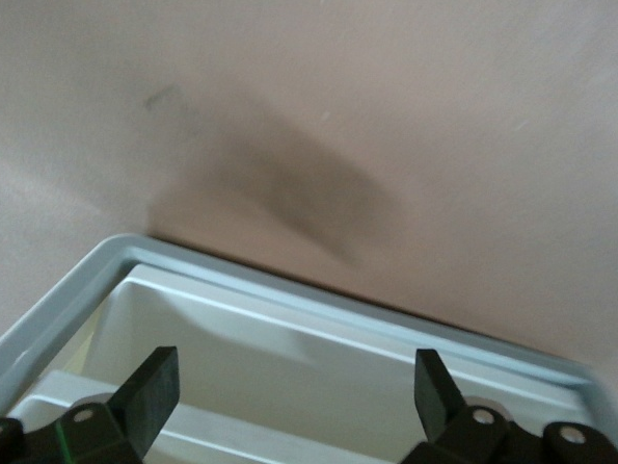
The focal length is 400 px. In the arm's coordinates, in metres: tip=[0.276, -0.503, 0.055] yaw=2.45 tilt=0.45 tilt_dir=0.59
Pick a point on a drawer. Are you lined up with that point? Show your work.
Drawer: pixel (329, 300)
Going straight down, the gripper lands at: (318, 275)
Error right in the picture ≈ 0.007 m
Error up in the picture ≈ -0.010 m
Picture right, in the arm's axes = (cos(yaw), sin(yaw)) = (cos(2.45), sin(2.45)) = (-0.770, 0.638)
Picture up, in the arm's axes = (-sin(yaw), cos(yaw)) = (-0.638, -0.770)
Move = error right × picture right + error up × picture up = 0.007 × (-0.770, 0.638) + (-0.010) × (-0.638, -0.770) = (0.001, 0.012) m
Goal = tip + move = (0.276, -0.503) + (0.001, 0.012) = (0.277, -0.491) m
Distance to move = √(0.001² + 0.012²) = 0.012 m
Lined up (within 0.02 m)? 0.012 < 0.02, so yes
